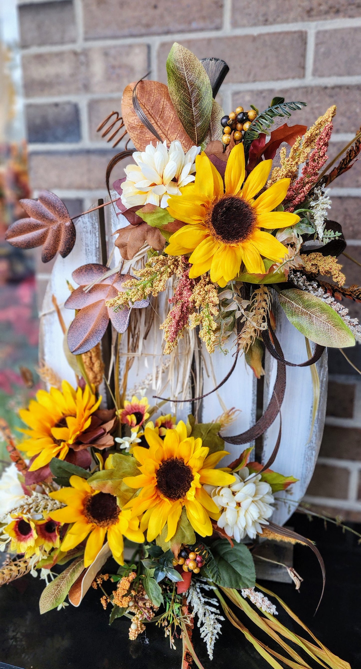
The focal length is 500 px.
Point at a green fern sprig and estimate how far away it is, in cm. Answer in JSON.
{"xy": [269, 120], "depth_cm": 48.3}
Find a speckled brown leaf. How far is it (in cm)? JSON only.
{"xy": [95, 307], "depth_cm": 58.1}
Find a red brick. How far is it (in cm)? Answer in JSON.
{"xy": [248, 55], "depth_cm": 69.4}
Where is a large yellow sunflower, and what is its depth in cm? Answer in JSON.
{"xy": [229, 219], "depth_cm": 49.3}
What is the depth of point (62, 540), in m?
0.599
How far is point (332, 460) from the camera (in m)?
0.806
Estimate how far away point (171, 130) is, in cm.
53.2
